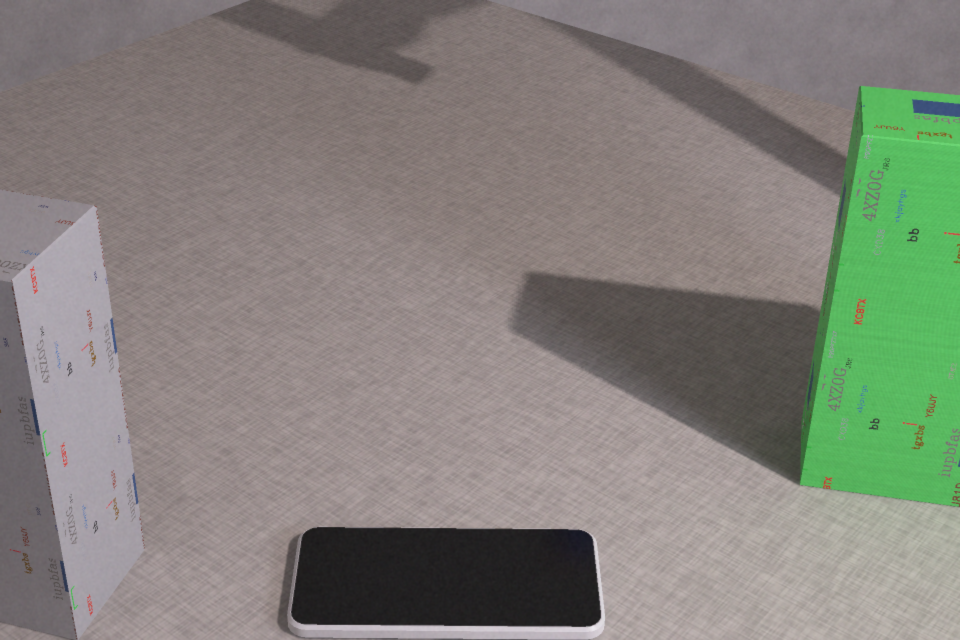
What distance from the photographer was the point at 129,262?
991 mm

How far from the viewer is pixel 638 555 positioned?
0.752m

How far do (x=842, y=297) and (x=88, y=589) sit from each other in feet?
1.304

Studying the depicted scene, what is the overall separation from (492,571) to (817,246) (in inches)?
16.44

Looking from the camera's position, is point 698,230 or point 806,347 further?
point 698,230

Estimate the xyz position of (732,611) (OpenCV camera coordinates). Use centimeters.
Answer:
(12.5, 14.4, 71.9)

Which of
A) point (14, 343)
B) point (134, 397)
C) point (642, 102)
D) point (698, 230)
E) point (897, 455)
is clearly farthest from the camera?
point (642, 102)

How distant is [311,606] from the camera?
705 mm

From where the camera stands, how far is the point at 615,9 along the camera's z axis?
300.7 centimetres

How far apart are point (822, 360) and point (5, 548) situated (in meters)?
0.415

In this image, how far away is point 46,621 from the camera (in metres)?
0.693

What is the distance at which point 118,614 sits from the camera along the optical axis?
2.328ft

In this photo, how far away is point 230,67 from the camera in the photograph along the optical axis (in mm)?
1273

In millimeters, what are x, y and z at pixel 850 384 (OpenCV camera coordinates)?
(194, 34, 761)

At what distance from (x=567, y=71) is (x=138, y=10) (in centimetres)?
181.0

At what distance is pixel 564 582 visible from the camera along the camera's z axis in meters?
0.722

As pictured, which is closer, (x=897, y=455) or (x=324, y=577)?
(x=324, y=577)

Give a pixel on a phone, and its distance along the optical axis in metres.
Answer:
(446, 583), 0.720 metres
